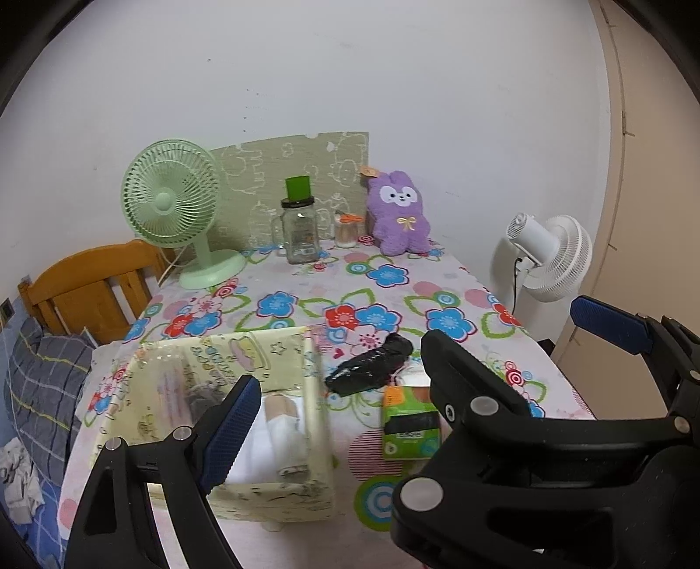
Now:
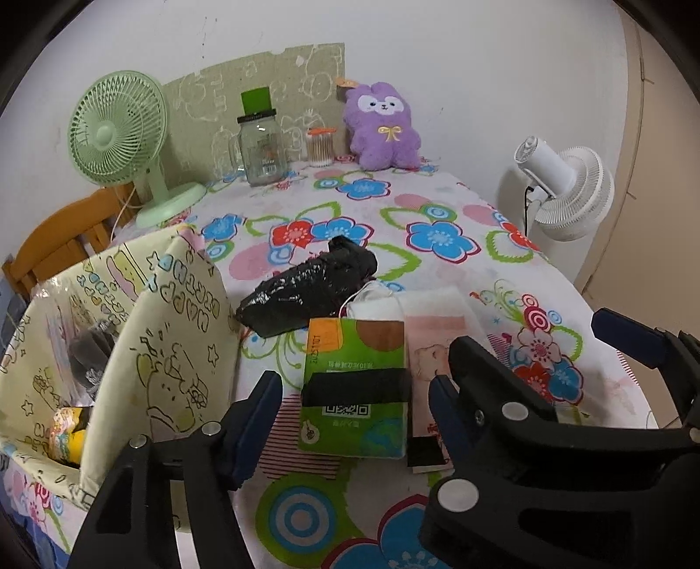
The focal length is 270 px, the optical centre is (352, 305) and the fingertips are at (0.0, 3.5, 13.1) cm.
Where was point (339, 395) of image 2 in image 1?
[405, 426]
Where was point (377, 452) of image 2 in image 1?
[427, 455]
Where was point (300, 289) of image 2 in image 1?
[371, 367]
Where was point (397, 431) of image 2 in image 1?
[435, 443]
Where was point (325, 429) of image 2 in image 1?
[399, 445]
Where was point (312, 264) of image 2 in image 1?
[377, 351]
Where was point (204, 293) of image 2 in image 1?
[319, 372]
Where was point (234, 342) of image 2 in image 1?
[324, 400]
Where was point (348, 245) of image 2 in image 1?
[398, 339]
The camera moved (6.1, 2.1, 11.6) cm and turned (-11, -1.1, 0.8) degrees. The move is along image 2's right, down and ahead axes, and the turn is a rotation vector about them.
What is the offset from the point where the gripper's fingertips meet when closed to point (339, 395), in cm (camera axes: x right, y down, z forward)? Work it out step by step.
Match in image 1: (405, 426)
Lens distortion: too large to triangulate
Estimated depth ≈ 12.9 cm
Right of the camera = (x - centre x) · depth / focal length = (339 - 352) · 12.9 / 270 = -0.6 cm
Down from the camera = (y - centre y) · depth / focal length = (395 - 305) · 12.9 / 270 = 4.3 cm
From the fingertips = (right, down, depth) - fingertips = (-0.6, 4.3, 12.9) - (0.0, 3.5, 13.1) = (-0.6, 0.8, -0.2) cm
Between the fingers? yes
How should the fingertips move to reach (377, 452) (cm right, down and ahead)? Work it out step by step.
Match in image 1: (427, 455)
Lens distortion: too large to triangulate
Estimated depth ≈ 11.5 cm
Right of the camera ≈ 1.2 cm
Down from the camera ≈ 7.0 cm
From the fingertips = (right, down, depth) - fingertips = (1.2, 7.0, 11.5) - (0.0, 3.5, 13.1) = (1.2, 3.5, -1.6) cm
Between the fingers? no
